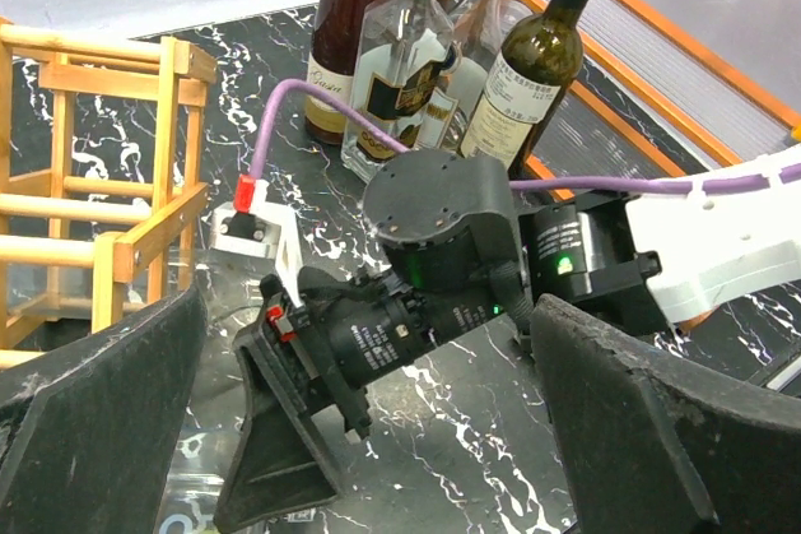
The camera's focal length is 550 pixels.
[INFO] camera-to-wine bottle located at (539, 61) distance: 0.484 m
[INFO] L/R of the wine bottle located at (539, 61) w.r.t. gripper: right
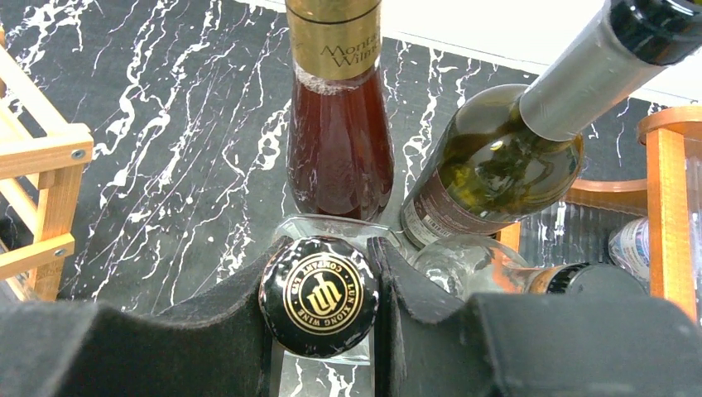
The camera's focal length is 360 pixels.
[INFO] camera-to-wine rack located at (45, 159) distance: 0.207 m
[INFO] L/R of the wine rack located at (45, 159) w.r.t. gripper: left
